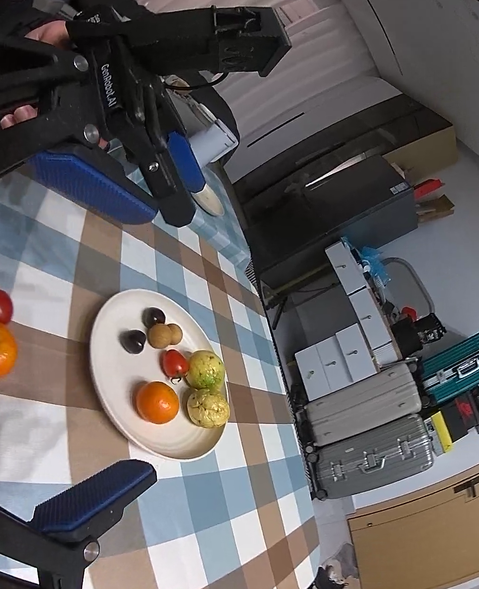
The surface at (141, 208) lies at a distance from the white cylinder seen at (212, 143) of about 1236 millimetres.
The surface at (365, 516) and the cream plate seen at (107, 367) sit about 2740 millimetres from each other.
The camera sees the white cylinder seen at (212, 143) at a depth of 1150 millimetres.
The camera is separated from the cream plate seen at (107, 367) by 264 millimetres.
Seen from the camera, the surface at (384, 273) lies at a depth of 2383 millimetres.
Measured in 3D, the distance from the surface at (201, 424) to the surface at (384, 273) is 2492 millimetres.
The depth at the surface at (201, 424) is 310 millimetres.
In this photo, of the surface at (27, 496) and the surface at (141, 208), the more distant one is the surface at (27, 496).
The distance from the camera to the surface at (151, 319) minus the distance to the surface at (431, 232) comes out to -2096 millimetres.
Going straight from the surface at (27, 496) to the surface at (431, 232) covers 3209 millimetres.
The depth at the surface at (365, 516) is 1845 millimetres.
